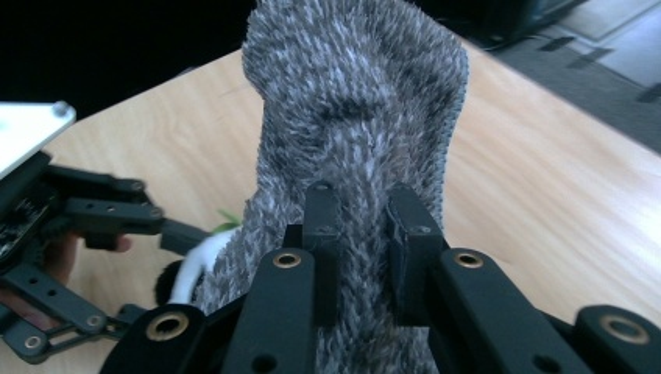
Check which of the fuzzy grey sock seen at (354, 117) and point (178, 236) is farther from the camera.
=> Point (178, 236)
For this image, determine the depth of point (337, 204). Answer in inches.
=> Around 3 in
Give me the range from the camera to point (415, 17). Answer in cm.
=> Around 11 cm
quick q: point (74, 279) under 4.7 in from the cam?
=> No
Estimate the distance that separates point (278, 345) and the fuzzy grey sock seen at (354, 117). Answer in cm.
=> Around 6 cm
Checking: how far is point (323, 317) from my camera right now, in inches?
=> Around 3 in
